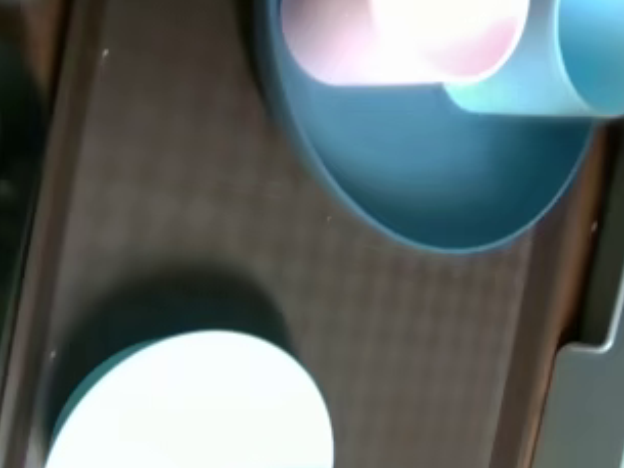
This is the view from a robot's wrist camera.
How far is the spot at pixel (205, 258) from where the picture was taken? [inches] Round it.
About 11 inches.

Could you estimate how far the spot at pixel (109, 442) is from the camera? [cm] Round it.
Roughly 27 centimeters.

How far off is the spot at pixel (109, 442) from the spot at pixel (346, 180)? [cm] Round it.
Straight line: 16 centimeters.

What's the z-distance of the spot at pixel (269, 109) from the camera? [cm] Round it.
30 centimeters, roughly.

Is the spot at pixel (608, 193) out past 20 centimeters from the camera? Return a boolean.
True

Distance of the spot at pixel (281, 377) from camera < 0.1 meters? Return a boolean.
False

